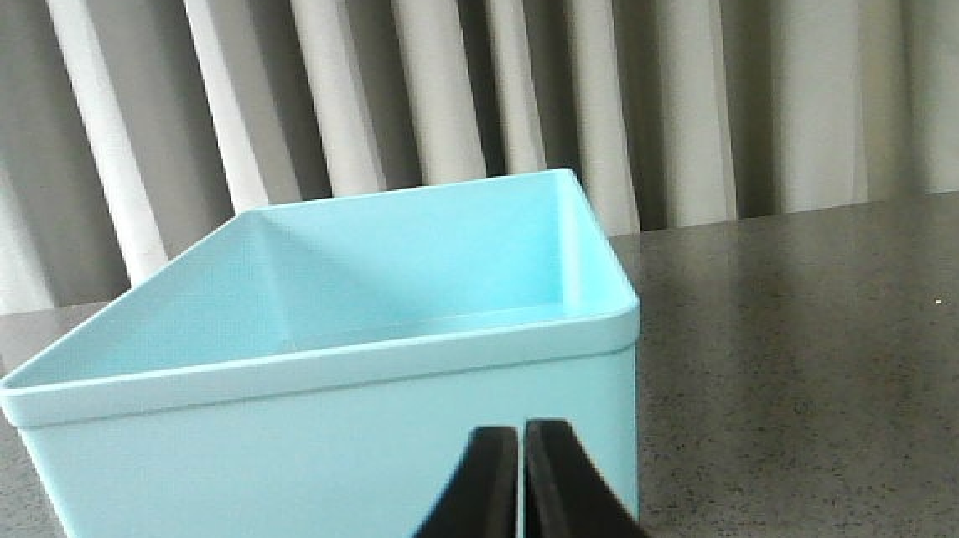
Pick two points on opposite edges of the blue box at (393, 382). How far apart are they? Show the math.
True size ≈ 22.2 cm
Edges: (18, 431), (635, 352)
Apparent size = √((635 − 18)² + (431 − 352)²) = 622 px
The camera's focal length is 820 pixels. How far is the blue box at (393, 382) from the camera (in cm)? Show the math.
Depth = focal length × true size / apparent size = 820 × 22.2 / 622 = 29.3 cm
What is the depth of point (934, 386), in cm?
42.5
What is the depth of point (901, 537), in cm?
31.5
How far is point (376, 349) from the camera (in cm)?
28.9
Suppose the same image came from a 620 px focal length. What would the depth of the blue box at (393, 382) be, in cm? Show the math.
Depth = focal length × true size / apparent size = 620 × 22.2 / 622 = 22.1 cm
